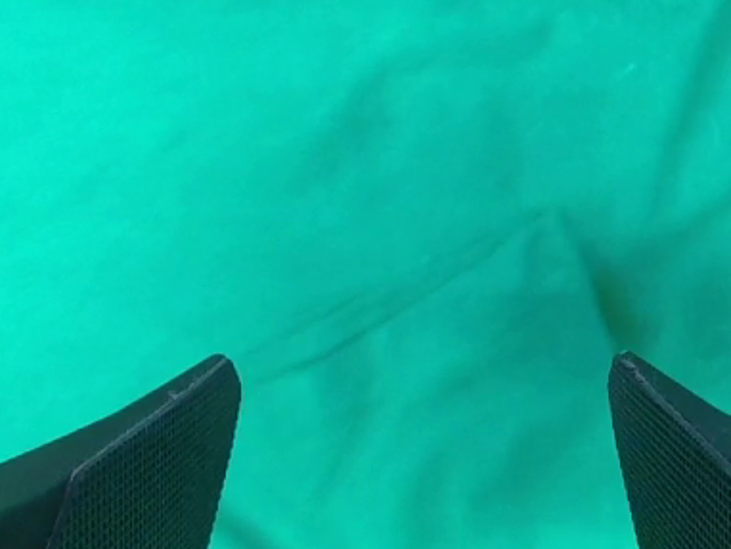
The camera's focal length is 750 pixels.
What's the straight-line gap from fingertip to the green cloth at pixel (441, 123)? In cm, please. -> 9.9 centimeters
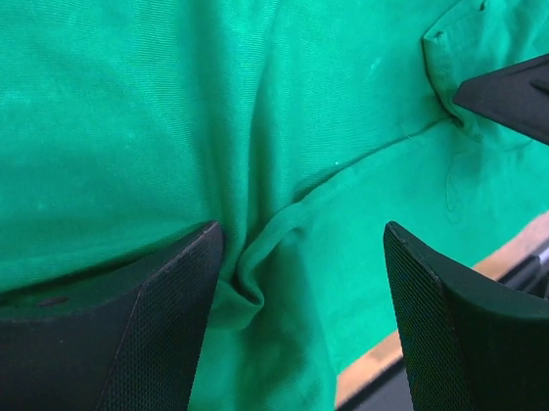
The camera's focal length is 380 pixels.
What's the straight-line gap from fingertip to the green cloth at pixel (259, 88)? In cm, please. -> 6.1 centimeters
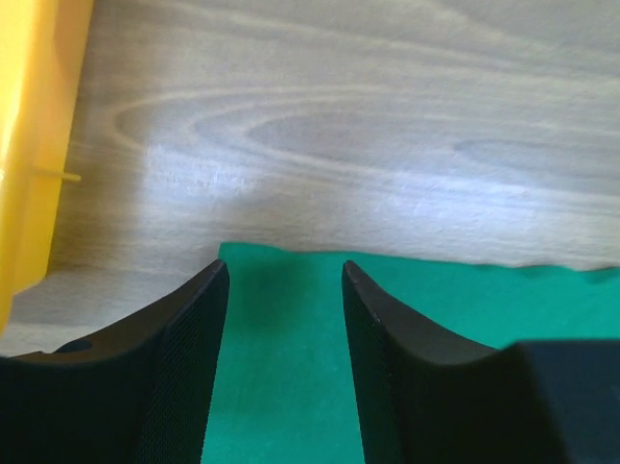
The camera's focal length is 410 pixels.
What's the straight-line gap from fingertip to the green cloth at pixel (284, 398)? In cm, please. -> 7.0 centimeters
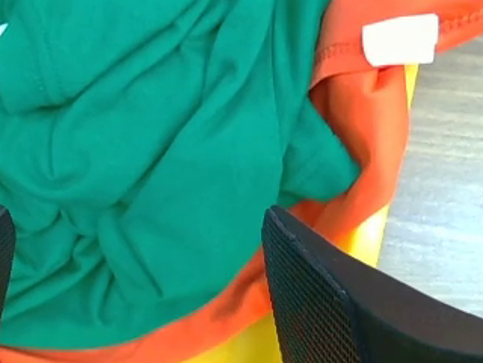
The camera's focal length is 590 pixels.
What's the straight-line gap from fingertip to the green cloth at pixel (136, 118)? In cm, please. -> 10.1 centimeters
